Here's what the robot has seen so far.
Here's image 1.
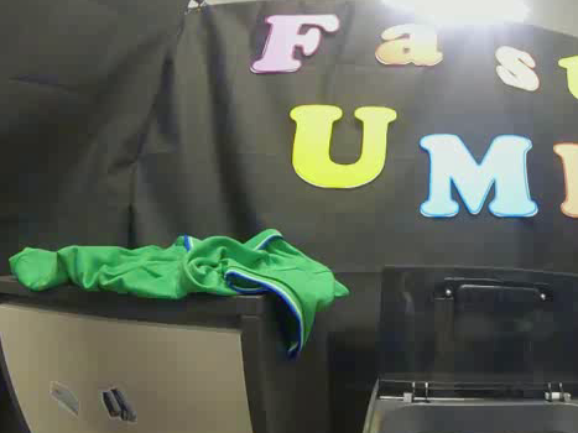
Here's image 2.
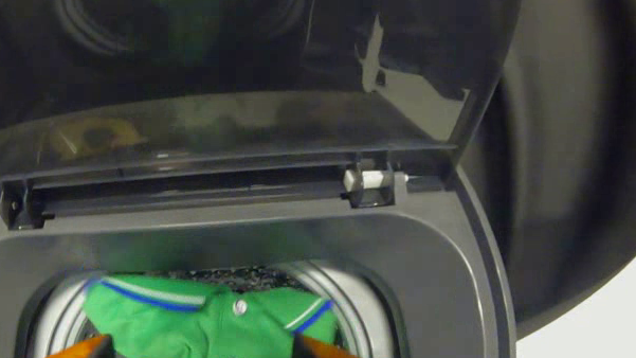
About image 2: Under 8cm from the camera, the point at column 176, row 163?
No.
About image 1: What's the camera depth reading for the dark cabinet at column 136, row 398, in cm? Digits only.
32.7
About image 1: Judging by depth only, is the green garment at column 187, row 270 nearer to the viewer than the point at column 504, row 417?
Yes.
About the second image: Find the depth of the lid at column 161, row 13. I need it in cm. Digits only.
12.3
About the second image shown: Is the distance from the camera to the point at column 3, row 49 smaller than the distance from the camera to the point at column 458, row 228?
Yes.
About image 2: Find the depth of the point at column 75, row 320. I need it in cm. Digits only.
20.0
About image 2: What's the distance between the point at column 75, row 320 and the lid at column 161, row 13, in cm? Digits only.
26.4
